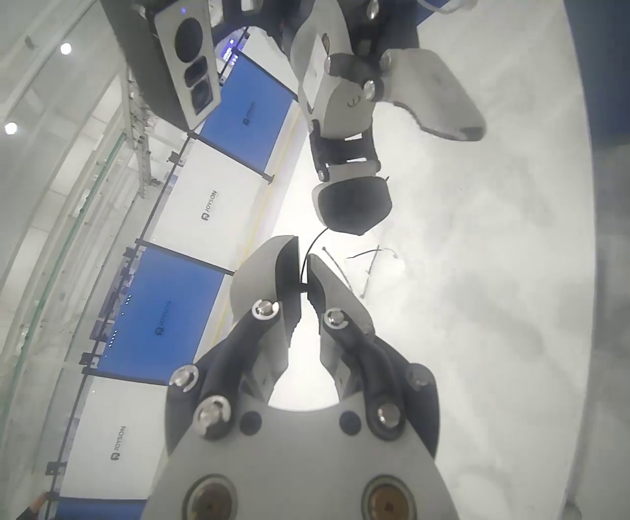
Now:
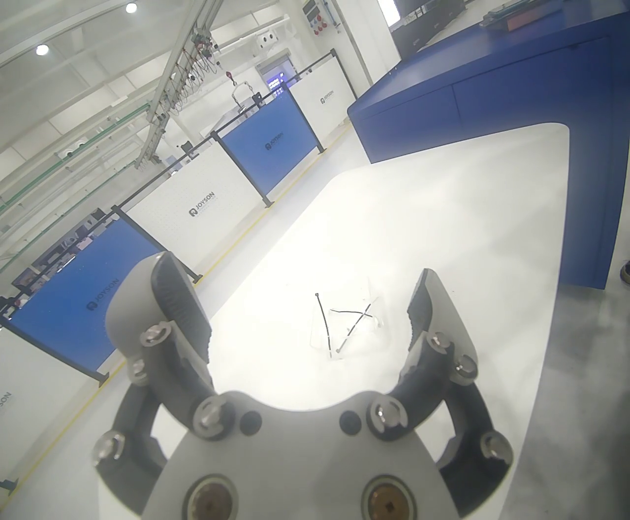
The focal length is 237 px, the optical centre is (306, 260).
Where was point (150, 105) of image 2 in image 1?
[126, 133]
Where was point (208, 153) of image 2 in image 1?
[194, 153]
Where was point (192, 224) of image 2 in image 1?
[209, 228]
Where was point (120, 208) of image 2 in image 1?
[142, 239]
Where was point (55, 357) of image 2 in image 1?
[149, 382]
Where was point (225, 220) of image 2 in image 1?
[237, 211]
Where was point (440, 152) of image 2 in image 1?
hidden
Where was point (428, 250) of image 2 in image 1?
[425, 151]
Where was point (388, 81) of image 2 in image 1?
out of view
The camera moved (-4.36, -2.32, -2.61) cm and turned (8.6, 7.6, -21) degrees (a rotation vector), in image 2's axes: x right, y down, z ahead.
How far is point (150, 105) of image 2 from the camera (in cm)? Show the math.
Same point in image 1: (126, 133)
Lens distortion: too large to triangulate
Estimated depth ≈ 555.9 cm
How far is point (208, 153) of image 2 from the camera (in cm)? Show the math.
Same point in image 1: (194, 153)
Lens distortion: small
Without the rotation = (194, 153) rotated by (-8.6, -7.6, 21) degrees = (203, 150)
Shift in x = 203 − 208 = -5 px, too small to triangulate
Estimated depth ≈ 293.6 cm
